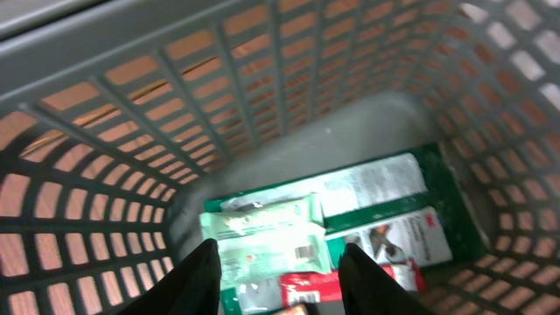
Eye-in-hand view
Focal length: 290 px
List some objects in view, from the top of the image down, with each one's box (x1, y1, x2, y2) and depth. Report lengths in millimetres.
- gray plastic basket: [0, 0, 560, 314]; 188 mm
- green package: [200, 195, 331, 290]; 299 mm
- red package: [280, 259, 426, 307]; 302 mm
- clear plastic packet: [235, 277, 283, 315]; 306 mm

